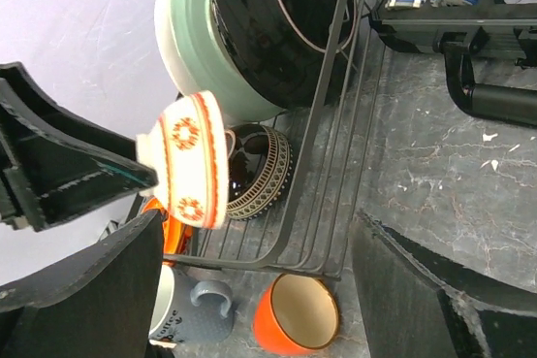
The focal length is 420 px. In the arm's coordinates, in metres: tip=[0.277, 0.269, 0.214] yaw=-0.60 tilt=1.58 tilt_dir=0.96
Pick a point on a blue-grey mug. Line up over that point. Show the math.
Blue-grey mug: at (192, 317)
Where the gripper would land: (480, 345)
Error right in the image ≈ -0.226 m
Error up in the image ≈ 0.061 m
Image right, in the arm's axes = (cos(yaw), sin(yaw)) = (cos(-0.60), sin(-0.60)) = (0.825, -0.565)
Image up, in the arm's axes = (-sin(yaw), cos(yaw)) = (0.565, 0.825)
Move = error right · image right + error up · image up = -0.226 · (0.825, -0.565) + 0.061 · (0.565, 0.825) = (-0.152, 0.178) m
New position = tip + move = (0.277, 0.269) + (-0.152, 0.178) = (0.125, 0.447) m
Distance to move = √((-0.152)² + 0.178²) = 0.234 m
Lined up already (within 0.02 m)? 0.234 ≥ 0.02, so no
